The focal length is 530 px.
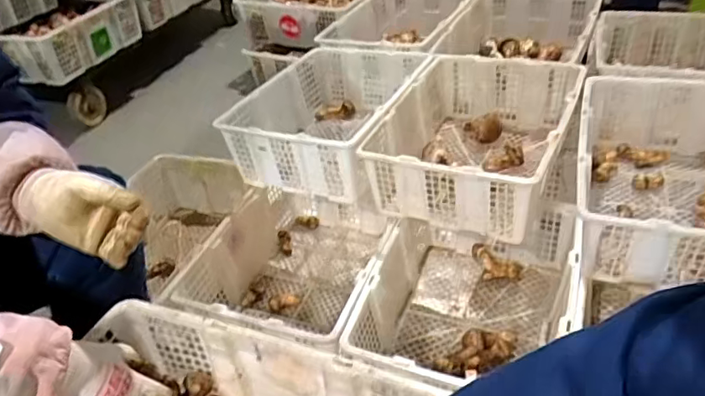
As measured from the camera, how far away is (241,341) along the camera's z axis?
0.623 metres

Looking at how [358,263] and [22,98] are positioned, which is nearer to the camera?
[22,98]

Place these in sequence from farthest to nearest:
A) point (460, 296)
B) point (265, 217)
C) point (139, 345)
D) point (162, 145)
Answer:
point (162, 145)
point (265, 217)
point (460, 296)
point (139, 345)

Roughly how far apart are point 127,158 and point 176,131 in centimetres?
20.9

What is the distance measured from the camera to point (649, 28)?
4.870ft

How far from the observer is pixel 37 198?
58.7cm

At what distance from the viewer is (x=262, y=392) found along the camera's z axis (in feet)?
2.180

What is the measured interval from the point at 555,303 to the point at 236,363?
2.255 feet

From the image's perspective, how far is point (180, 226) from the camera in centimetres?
141.5

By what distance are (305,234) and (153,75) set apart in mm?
1092

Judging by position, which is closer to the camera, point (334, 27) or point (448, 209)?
point (448, 209)

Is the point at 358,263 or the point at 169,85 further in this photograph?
the point at 169,85

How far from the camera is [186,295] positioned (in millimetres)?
1023

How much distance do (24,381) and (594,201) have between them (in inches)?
38.98

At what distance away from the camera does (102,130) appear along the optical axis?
1963 millimetres

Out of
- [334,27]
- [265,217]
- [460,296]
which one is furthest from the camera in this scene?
[334,27]

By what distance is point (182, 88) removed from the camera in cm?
211.6

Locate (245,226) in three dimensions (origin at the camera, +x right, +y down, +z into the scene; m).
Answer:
(-0.240, 0.063, 1.198)

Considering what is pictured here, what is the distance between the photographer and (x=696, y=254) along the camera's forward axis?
82.5 cm

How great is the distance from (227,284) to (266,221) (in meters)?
0.196

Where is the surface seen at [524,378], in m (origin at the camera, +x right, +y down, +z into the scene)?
(0.112, 0.118, 0.349)

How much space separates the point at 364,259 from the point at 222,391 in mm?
617

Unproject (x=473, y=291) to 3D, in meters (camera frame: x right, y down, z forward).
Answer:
(0.260, 0.200, 1.146)
